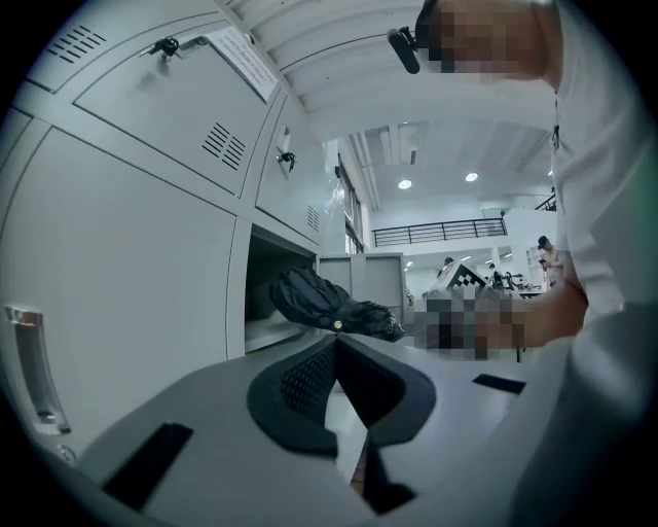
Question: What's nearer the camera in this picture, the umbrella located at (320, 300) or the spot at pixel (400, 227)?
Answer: The umbrella located at (320, 300), I think.

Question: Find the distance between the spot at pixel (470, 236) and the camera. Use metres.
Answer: 4.93 m.

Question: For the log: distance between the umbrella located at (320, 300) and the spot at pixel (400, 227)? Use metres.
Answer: 6.51 m or so.

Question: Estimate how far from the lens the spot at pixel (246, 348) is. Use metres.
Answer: Estimated at 0.25 m.

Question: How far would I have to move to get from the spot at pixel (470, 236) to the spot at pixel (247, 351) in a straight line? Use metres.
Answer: Best guess: 7.48 m.

